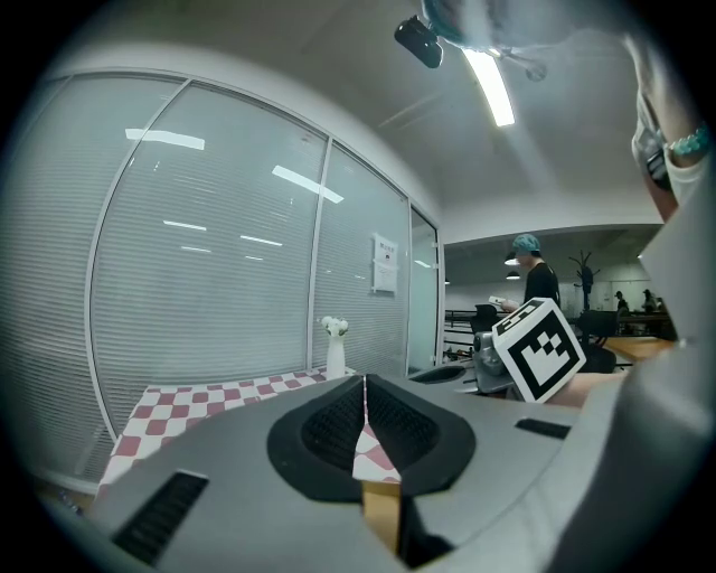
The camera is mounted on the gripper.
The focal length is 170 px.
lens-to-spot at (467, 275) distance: 4.19 metres
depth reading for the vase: 0.76 metres
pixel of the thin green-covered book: can't see any thin green-covered book
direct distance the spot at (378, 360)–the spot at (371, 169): 1.69 metres
